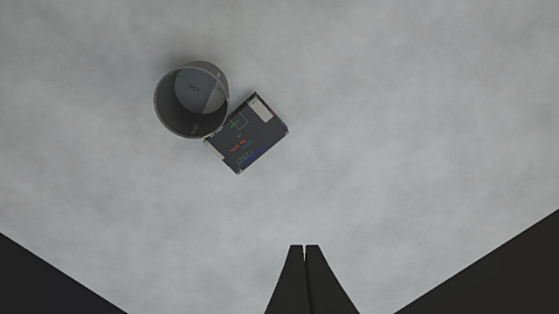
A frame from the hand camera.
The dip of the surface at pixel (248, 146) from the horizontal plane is 0 degrees.
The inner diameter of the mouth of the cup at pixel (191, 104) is 56 millimeters.
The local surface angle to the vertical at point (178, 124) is 3 degrees.
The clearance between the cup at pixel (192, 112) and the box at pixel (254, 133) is 10 millimeters.
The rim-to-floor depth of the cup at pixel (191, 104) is 55 millimeters.
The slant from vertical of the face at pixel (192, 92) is 90 degrees.
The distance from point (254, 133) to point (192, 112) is 62 millimeters.
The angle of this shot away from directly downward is 24 degrees.
